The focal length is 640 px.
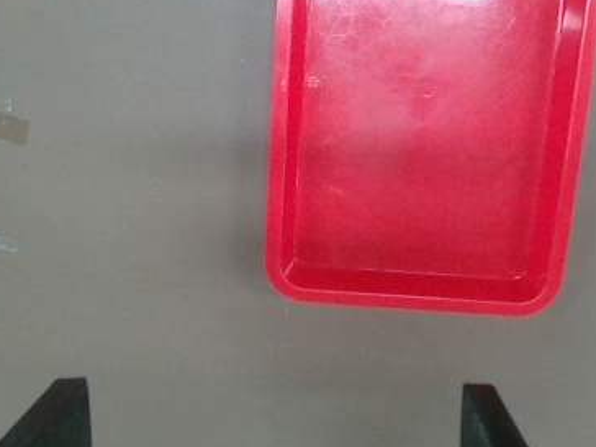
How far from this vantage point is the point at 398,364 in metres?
0.62

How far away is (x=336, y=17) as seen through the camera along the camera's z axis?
0.53 m

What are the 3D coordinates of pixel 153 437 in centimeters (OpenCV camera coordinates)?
(-14.5, 21.5, 66.3)

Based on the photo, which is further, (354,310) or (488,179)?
(354,310)

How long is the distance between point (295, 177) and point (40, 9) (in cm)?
26.8

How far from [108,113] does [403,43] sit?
10.62 inches

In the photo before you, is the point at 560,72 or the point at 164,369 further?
the point at 164,369

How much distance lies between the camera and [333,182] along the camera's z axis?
22.54 inches

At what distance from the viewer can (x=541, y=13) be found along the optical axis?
20.34 inches

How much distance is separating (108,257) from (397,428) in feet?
1.07

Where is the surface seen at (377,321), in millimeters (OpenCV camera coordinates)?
(76, 92, 610)

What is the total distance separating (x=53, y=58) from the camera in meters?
0.56

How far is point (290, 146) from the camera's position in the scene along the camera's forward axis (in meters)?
0.54

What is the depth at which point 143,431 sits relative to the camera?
2.172 feet

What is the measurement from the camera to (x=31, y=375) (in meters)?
0.65

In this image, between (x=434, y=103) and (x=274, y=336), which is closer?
(x=434, y=103)

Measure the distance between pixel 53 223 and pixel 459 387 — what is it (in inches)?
16.45

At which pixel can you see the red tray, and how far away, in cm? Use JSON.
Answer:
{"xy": [426, 115], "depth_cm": 54.9}
